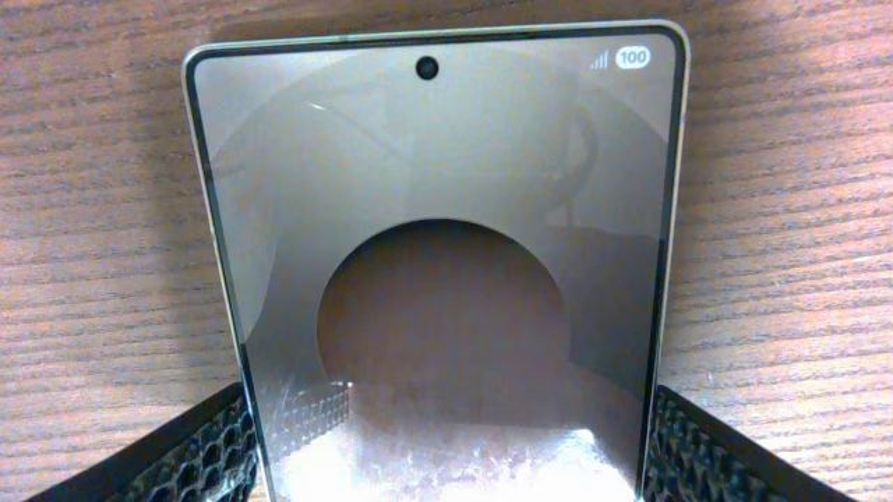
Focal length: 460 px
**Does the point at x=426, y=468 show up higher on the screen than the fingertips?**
no

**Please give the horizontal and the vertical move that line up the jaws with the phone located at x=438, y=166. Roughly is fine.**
0 in left / 2 in up

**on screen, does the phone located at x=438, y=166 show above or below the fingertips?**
above

